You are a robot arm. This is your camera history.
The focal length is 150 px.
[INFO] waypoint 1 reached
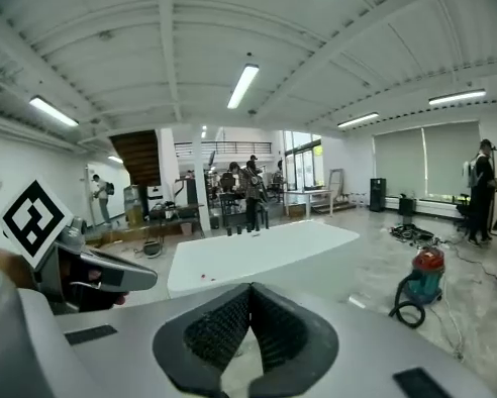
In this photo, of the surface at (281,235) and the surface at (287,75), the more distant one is the surface at (287,75).
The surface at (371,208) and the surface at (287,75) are 15.2 feet apart.
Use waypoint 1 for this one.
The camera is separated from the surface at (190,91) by 8.6 feet.
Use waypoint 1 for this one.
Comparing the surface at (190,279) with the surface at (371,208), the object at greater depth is the surface at (371,208).
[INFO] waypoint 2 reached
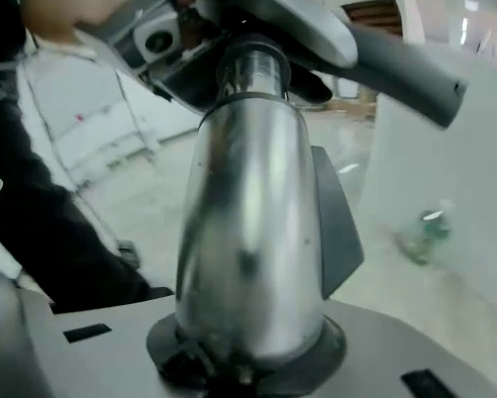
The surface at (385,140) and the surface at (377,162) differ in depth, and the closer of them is the surface at (385,140).
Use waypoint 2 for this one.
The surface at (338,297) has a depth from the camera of 1.0 feet.
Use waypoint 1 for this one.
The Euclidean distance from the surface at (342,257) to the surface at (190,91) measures 11.8 feet.
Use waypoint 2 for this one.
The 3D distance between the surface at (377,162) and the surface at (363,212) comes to 0.7 feet.
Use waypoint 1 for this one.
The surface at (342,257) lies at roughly 3.5 feet from the camera.
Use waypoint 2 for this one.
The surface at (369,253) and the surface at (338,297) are 0.6 feet apart.
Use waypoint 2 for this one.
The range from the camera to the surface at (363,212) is 1.7 feet.
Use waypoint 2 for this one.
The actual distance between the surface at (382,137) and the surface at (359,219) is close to 1.0 feet.
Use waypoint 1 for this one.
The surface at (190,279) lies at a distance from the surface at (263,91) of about 11.5 feet.
